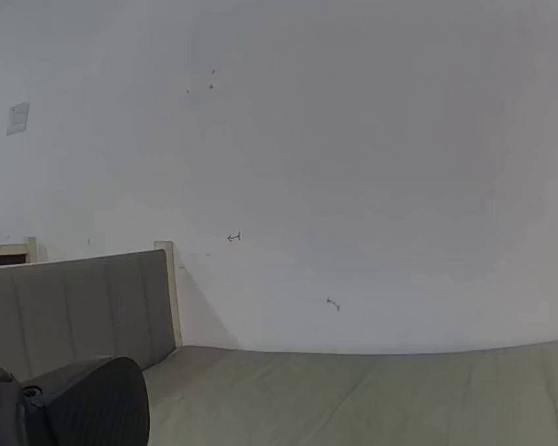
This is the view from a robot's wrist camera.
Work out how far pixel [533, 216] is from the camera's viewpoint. 38 in.
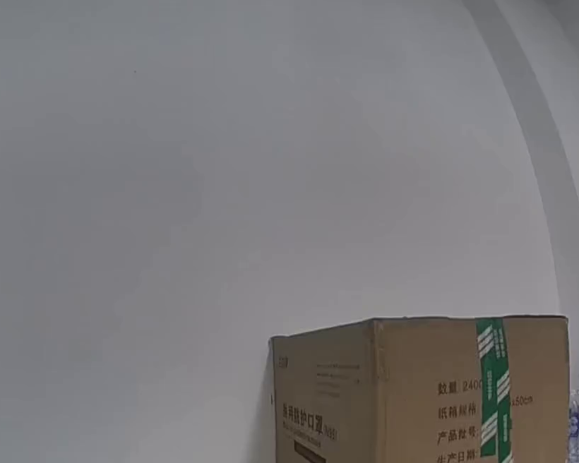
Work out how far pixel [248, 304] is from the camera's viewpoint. 47 in.
